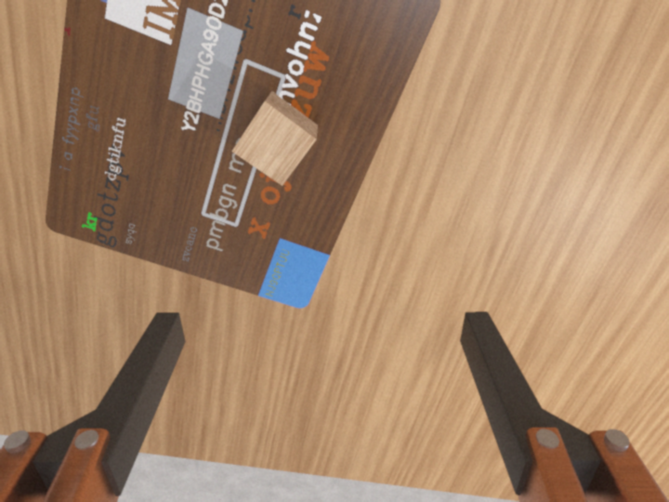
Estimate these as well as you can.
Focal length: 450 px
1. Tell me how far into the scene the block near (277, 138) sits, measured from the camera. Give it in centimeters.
29.4
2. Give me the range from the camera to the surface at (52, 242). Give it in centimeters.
37.4
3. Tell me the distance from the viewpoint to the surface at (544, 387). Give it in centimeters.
45.8
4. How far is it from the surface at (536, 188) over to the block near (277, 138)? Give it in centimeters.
20.8
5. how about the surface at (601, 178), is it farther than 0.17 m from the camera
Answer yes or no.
Yes.
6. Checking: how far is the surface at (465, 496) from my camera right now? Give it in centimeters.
187.5
